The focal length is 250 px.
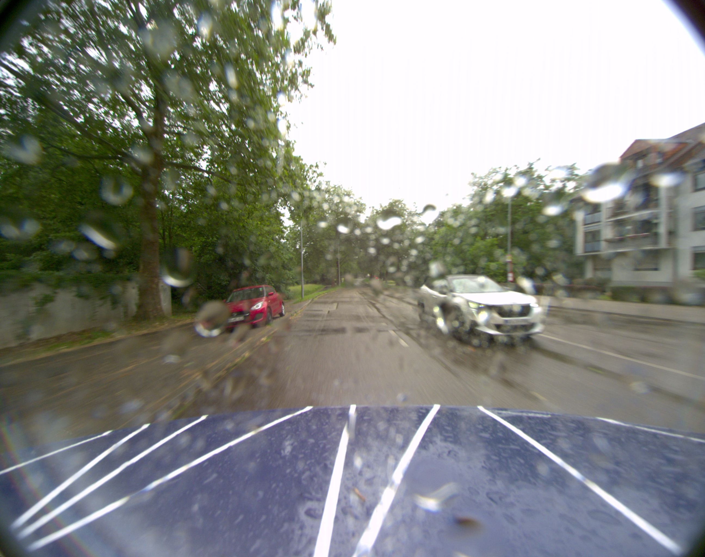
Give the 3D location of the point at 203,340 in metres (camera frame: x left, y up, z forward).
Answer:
(4.73, -1.87, 7.77)

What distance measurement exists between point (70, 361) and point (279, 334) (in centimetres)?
485

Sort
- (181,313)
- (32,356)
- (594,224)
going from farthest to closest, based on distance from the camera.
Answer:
(594,224)
(181,313)
(32,356)

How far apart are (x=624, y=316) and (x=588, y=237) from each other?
20.3 metres

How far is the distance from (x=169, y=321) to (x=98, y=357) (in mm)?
4964

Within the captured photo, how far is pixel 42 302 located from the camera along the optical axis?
25.7ft

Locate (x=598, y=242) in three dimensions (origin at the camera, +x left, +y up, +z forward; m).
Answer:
(-22.58, 3.58, 22.87)

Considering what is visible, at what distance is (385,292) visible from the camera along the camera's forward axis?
26.8 m

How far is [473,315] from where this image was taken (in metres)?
5.42

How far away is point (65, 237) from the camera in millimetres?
14470

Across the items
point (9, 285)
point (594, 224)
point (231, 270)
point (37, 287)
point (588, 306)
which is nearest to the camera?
point (9, 285)

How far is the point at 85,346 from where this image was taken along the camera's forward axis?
733 cm

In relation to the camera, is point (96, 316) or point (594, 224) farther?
point (594, 224)

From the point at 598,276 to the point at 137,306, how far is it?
33459 millimetres

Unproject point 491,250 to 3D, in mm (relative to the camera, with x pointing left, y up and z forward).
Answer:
(-14025, 3142, 25144)

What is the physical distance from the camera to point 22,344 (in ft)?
24.0

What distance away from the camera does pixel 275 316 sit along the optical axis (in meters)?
9.50

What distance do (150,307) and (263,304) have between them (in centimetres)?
576

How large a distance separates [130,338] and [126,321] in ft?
10.3

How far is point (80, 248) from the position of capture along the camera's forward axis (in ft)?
49.8

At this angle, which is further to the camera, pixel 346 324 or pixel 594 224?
pixel 594 224

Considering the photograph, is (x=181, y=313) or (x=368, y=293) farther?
(x=368, y=293)

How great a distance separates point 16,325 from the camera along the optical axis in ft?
23.6
